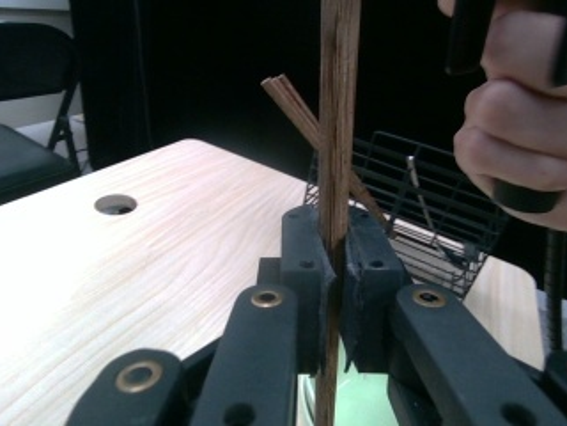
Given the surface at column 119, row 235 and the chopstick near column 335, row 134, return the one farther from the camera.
The surface at column 119, row 235
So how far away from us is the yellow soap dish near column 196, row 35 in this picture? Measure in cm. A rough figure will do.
No yellow soap dish in this image
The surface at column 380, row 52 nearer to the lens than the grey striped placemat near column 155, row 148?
Not in view
